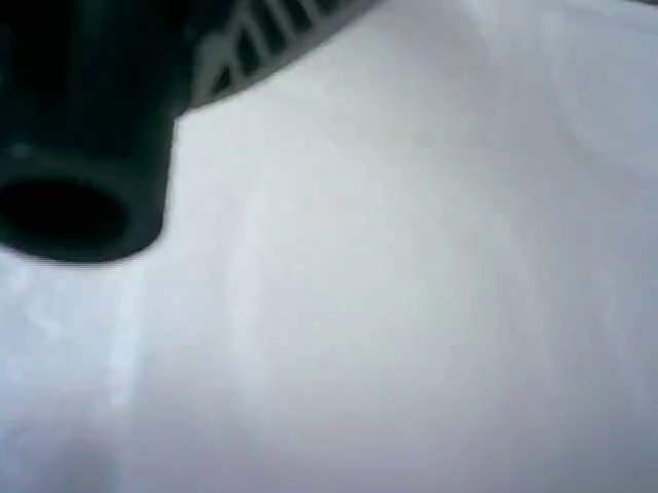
Q1. the depth at the spot at pixel (x=210, y=120)?
A1. It's about 6.7 in away.

Q2. how far away is the spot at pixel (x=361, y=215) from the camera in this shot
A2. Maybe 7.3 in.

Q3. How far from the camera would you say the spot at pixel (x=468, y=133) is?
A3. Close to 6.5 in.

Q4. Checking: how far is the spot at pixel (x=468, y=133) from the spot at pixel (x=641, y=224)?
A4. Estimated: 3.1 in.

Q5. What is the true 3D distance from the spot at pixel (x=516, y=163) to the spot at pixel (x=375, y=217)?
A5. Roughly 2.2 in in a straight line.

Q6. Give me the range from the camera to the spot at pixel (x=641, y=224).
A6. 7.1 in, roughly.

Q7. In this picture, how far from the camera is the spot at pixel (x=325, y=83)?
A7. I'd estimate 6.3 in.

